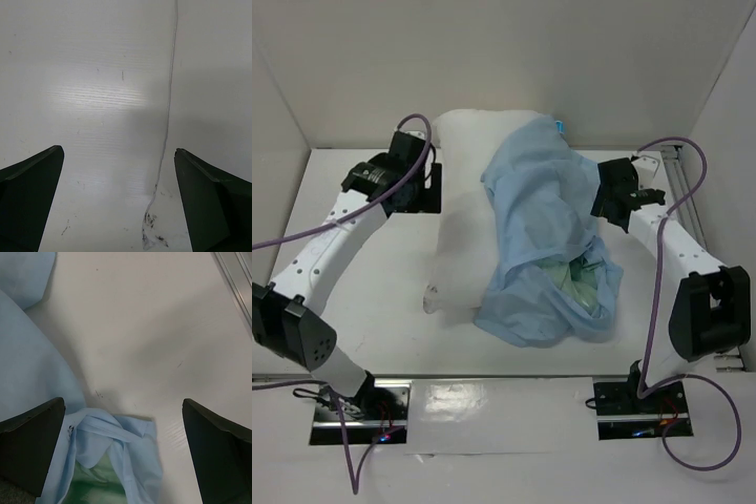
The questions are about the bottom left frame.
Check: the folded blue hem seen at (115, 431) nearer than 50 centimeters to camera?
yes
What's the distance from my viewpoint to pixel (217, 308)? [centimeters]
28.9 centimeters
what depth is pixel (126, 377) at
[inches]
11.2 inches
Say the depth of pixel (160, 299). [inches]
11.1 inches
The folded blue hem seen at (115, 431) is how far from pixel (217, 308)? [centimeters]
22.1 centimeters
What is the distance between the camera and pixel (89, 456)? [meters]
0.239 meters
